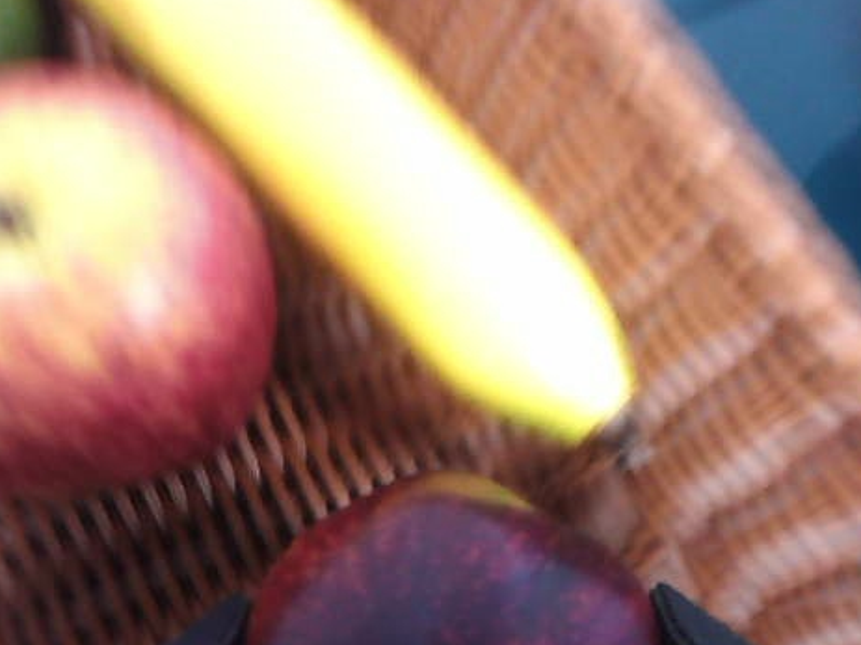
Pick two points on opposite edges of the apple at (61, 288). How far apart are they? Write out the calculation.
Real size: about 6.9 cm
Edges: (58, 496), (66, 70)
Apparent size = sqrt((66 - 58)^2 + (496 - 70)^2) = 426 px
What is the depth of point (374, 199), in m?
0.16
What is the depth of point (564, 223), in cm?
17.8
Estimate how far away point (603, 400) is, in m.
0.15
